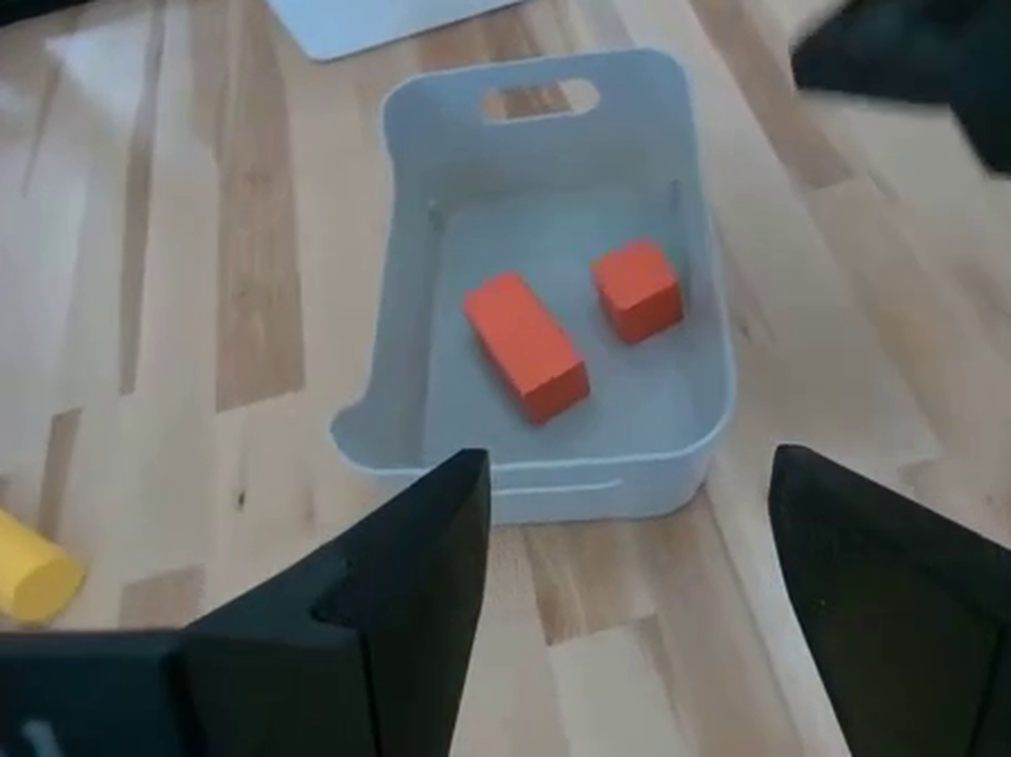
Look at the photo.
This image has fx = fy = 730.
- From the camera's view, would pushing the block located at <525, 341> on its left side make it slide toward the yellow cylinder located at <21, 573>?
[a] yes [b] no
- b
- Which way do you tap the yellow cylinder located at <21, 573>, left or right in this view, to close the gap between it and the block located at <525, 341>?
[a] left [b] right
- b
